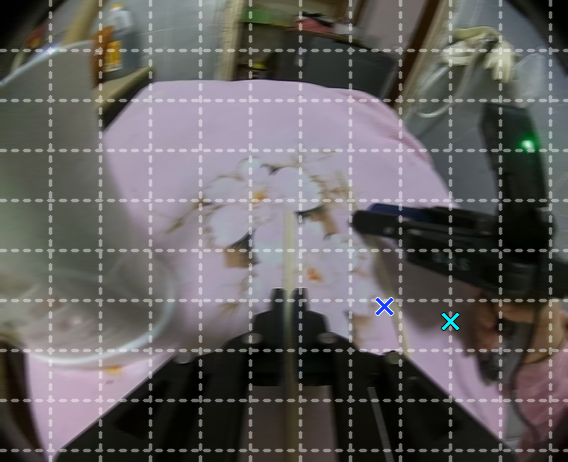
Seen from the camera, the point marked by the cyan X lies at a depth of 14.2 centimeters.
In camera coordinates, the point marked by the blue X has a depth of 14.1 centimeters.
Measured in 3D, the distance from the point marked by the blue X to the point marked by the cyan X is 7.8 centimeters.
